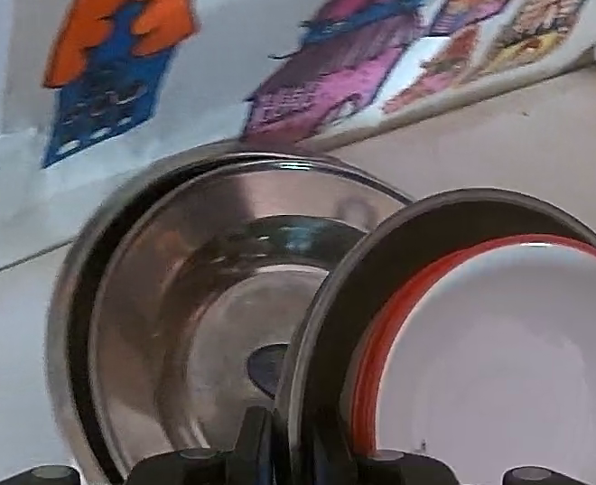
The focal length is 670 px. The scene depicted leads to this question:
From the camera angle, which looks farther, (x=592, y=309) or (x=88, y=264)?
(x=88, y=264)

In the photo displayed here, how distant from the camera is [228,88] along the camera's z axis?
0.221 metres

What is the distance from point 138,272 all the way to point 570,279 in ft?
0.438

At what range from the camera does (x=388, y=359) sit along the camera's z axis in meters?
0.144

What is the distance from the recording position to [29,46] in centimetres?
14.6

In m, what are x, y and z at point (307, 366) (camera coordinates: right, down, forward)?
(0.002, 0.027, 0.145)

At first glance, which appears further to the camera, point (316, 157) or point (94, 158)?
point (316, 157)

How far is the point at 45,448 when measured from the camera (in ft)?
0.672

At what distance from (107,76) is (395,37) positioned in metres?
0.129

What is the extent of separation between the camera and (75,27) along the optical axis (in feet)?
0.492

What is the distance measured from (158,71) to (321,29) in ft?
0.202

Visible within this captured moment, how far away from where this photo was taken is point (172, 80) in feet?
0.647

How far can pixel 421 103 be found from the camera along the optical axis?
324 mm

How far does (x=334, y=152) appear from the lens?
0.305 metres

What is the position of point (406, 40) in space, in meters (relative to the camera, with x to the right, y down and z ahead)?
(0.044, -0.082, 0.265)

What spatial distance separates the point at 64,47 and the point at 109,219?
0.075 m

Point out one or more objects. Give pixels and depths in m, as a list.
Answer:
- steel bowl [336, 311]: 0.151 m
- white mat [562, 148]: 0.383 m

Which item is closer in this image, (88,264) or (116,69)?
(116,69)
